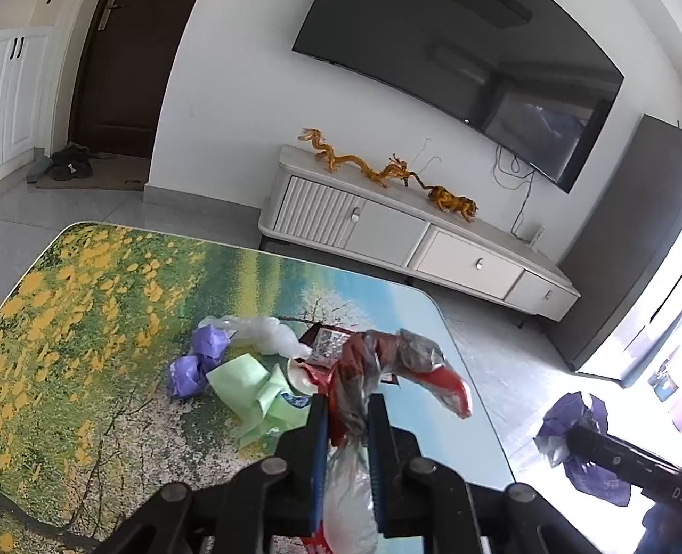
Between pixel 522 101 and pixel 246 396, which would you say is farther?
pixel 522 101

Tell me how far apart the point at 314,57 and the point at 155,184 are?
91.1 cm

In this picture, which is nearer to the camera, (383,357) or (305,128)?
(383,357)

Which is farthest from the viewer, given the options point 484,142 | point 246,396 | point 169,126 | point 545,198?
point 545,198

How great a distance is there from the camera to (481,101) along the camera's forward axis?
4.013 ft

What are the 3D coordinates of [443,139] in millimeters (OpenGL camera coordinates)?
(464, 649, -1372)

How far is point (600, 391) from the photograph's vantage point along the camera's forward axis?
1565mm

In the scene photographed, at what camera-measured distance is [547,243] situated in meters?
1.79

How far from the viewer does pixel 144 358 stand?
0.25m

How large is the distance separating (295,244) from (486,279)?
0.92m

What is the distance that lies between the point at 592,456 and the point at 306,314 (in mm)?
326

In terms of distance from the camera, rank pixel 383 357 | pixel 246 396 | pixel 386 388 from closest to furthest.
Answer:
1. pixel 383 357
2. pixel 246 396
3. pixel 386 388

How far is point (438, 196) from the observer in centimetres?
139.8

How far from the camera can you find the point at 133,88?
150.5 centimetres

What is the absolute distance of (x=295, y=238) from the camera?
49.92 inches

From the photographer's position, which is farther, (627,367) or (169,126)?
(627,367)

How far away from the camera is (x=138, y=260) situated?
35.2 cm

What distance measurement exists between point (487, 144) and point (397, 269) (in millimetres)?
789

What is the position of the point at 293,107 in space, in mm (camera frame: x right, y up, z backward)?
(-197, 716, -1232)

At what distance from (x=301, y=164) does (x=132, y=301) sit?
0.96 metres

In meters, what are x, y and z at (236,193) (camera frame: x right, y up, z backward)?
(-0.478, 0.396, -1.431)

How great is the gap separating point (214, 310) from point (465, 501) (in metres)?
0.32

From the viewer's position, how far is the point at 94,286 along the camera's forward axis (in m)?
0.29
